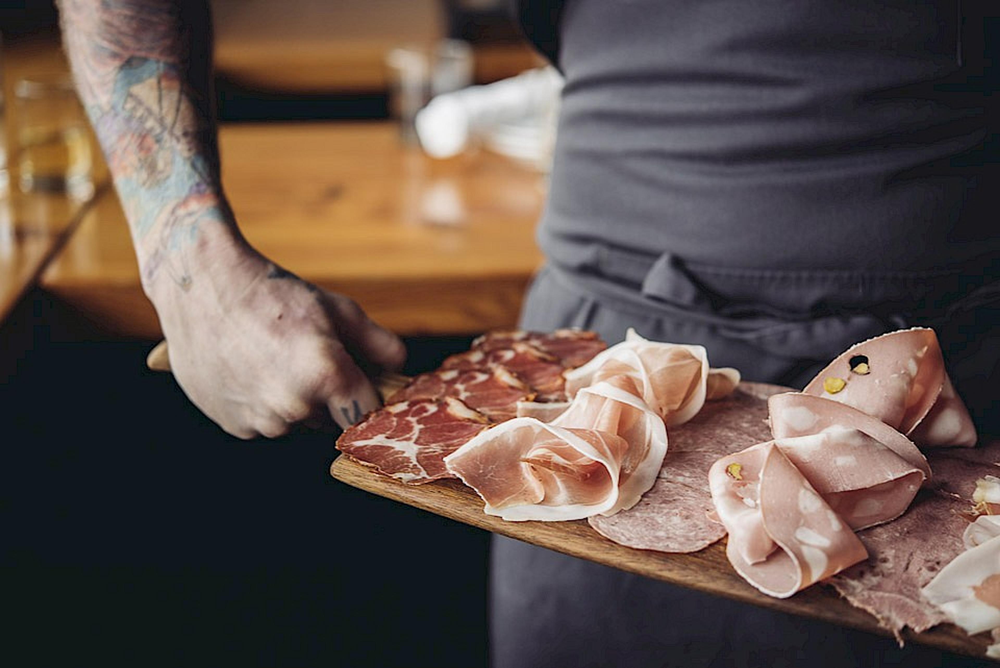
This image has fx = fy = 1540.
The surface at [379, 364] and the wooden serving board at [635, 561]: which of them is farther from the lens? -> It's the surface at [379, 364].
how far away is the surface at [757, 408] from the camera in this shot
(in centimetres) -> Close to 74.3 cm.
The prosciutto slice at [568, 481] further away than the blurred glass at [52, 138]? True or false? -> False
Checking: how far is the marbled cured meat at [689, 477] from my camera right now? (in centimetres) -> Its depth is about 69.0 cm.
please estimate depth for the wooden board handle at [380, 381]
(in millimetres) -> Roughly 764 mm.
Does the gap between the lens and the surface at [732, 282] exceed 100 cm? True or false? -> False
